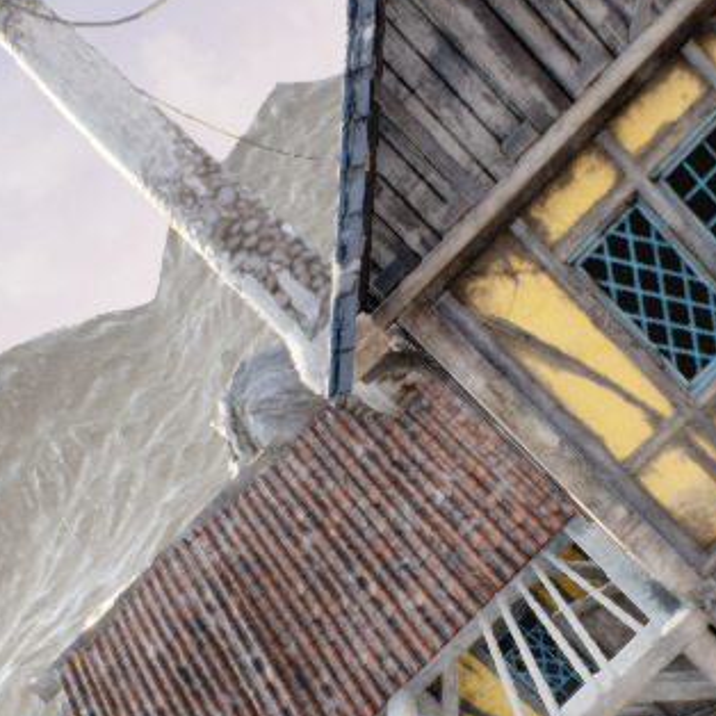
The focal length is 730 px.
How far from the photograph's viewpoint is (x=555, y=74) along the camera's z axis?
15.2 feet

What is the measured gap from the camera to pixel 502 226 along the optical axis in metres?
4.88

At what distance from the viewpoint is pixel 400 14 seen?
4.64 meters

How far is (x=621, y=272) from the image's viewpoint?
4.93 m

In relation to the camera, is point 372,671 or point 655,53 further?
point 372,671

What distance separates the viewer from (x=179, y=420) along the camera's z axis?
8044cm

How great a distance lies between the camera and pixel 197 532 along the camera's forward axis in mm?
10145

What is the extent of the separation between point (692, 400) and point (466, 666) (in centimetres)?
482

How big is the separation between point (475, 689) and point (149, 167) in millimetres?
7594

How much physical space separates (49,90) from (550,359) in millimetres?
7898

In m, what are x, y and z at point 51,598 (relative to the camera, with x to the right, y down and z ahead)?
(-28.36, 22.83, 68.61)

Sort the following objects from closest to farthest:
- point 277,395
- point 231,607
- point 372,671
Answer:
point 372,671, point 231,607, point 277,395

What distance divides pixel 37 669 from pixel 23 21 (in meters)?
49.9

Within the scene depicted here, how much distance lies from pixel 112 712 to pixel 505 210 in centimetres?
847

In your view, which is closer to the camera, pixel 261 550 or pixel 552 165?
pixel 552 165

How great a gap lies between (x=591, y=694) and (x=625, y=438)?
79.0 inches

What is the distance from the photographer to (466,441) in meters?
8.83

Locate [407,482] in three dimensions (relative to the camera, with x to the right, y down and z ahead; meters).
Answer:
(0.64, 1.60, 9.00)

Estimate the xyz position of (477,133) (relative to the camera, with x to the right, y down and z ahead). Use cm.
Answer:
(76, -135, 466)

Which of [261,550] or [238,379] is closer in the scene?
[261,550]

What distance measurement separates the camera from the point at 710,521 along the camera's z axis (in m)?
4.99

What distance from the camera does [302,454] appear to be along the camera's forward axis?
1000 cm

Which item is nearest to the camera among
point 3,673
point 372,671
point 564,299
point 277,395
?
point 564,299
